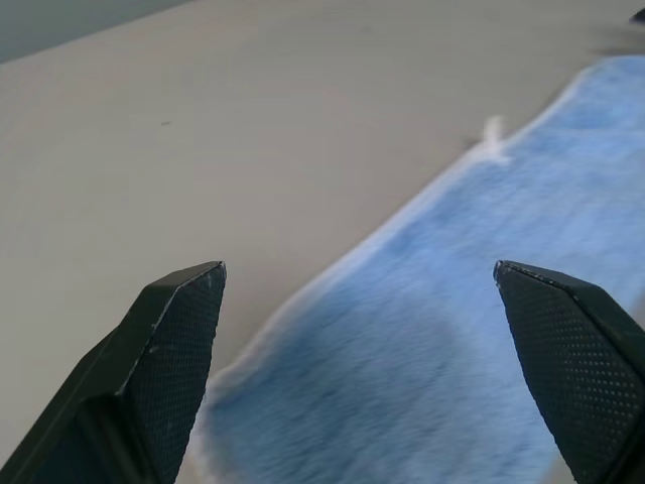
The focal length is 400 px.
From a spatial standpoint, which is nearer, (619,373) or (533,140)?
(619,373)

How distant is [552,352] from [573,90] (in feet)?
0.970

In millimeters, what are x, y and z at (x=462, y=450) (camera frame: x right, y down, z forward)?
(47, 70, 133)

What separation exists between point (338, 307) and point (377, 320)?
1.8cm

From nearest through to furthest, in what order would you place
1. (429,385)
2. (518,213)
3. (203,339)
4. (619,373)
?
1. (619,373)
2. (203,339)
3. (429,385)
4. (518,213)

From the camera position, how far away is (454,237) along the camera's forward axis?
20.5 cm

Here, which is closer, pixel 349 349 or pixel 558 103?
pixel 349 349

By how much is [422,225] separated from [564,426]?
0.472ft

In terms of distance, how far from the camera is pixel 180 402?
0.239 feet

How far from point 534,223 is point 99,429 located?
21.6 cm

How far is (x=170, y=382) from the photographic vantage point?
2.72 inches

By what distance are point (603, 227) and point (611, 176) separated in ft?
0.156

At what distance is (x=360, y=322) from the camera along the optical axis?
0.557 feet

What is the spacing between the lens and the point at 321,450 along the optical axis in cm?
13.4

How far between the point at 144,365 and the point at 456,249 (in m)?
0.168

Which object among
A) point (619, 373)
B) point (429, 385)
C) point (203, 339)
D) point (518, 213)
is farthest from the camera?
point (518, 213)

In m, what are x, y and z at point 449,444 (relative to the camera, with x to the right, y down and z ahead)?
(0.044, 0.069, 0.135)

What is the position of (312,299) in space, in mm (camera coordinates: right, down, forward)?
(-4, 25, 179)

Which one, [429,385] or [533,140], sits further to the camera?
[533,140]

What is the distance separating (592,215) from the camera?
8.36 inches

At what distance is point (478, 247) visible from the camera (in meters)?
0.199

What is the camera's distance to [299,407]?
0.145 metres

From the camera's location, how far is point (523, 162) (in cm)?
24.5
